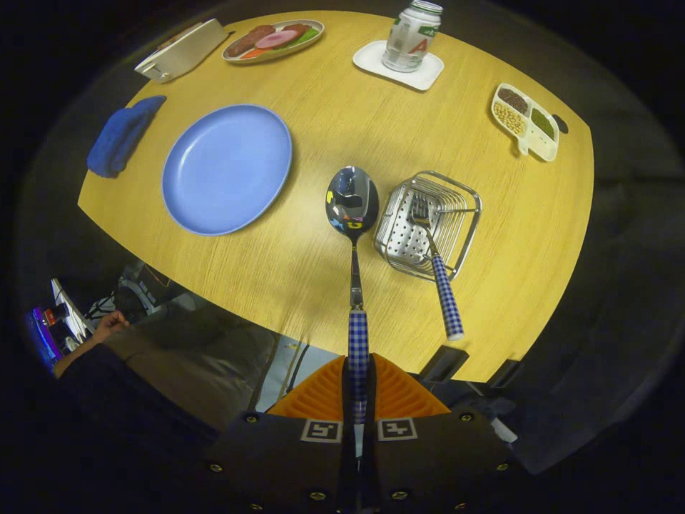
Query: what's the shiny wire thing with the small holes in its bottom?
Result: a metal basket
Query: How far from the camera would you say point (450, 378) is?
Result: Close to 0.33 metres.
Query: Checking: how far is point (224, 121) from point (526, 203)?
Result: About 0.49 metres apart.
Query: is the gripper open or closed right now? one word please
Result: closed
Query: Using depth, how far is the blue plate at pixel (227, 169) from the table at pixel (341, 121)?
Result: 0.18 metres or so.
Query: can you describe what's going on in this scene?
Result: a gripper with orange fingers is holding a spoon with a checkered handle over a light wooden table. on the table there's a blue plate, a wire basket with a fork in it, a can on a small white tray, and a couple of dishes with food or food-like items. a folded blue cloth-like item and a white box-shaped object sit near the left edge, and someone's hand shows off to the side.
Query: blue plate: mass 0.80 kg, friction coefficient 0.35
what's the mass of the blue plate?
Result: 0.80 kg
